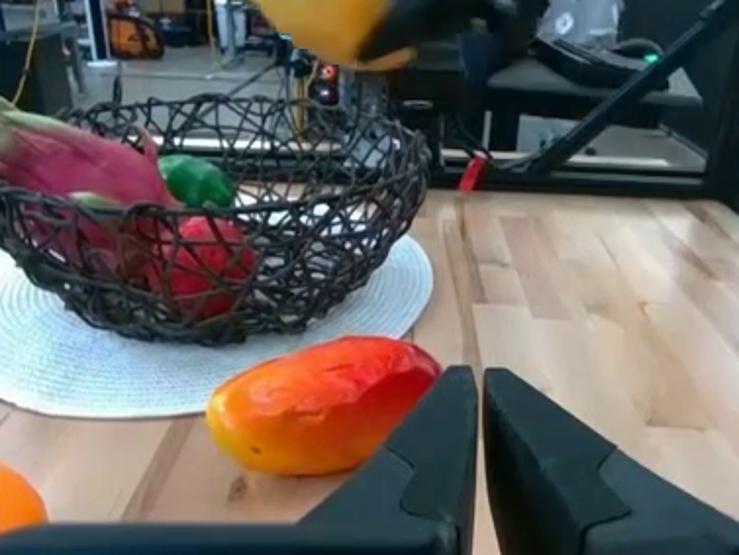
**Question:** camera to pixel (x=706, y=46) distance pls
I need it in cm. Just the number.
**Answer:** 66

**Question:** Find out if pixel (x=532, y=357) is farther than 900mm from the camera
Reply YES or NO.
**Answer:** NO

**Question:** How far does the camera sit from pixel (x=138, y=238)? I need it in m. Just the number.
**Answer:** 0.37

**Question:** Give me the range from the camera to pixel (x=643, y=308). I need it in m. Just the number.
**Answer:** 0.48

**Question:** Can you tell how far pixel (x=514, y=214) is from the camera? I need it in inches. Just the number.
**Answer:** 25

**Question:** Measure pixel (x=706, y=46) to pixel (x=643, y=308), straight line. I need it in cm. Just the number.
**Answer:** 37

